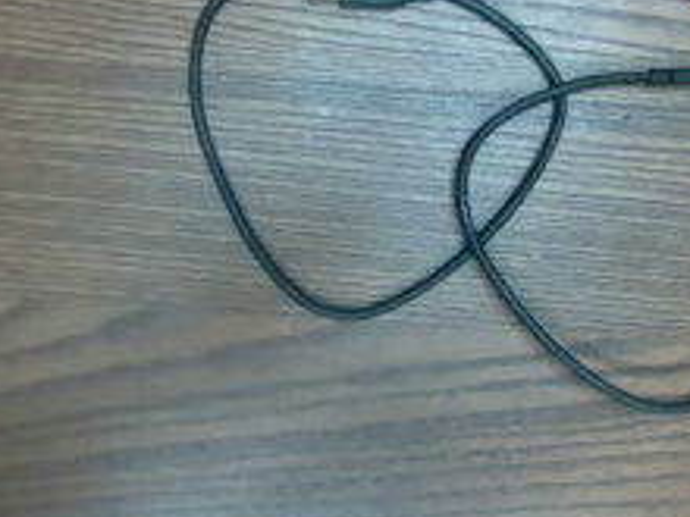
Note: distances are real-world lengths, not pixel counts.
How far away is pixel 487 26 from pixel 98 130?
0.497 ft

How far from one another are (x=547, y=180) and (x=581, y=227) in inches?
0.89

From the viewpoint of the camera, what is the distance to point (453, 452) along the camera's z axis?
0.398m

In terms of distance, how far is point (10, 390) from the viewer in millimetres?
396

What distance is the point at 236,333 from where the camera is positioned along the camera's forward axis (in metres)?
0.394

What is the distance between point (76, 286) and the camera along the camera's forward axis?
15.48 inches

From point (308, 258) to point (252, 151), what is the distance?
0.046m

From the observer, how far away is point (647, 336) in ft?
1.295

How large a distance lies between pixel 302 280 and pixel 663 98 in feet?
0.507

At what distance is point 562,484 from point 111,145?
21.9 cm

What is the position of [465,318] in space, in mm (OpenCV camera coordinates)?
(47, 23, 394)

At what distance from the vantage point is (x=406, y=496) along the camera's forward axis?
0.399 m

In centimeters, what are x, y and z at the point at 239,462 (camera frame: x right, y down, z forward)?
(-4.1, 8.0, 39.8)

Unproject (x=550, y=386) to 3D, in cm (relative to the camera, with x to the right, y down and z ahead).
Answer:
(8.1, 5.1, 39.6)

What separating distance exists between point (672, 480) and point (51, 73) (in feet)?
0.943

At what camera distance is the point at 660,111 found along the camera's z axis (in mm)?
389

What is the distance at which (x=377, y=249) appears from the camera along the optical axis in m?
0.392

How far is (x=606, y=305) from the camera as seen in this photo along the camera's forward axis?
394 millimetres
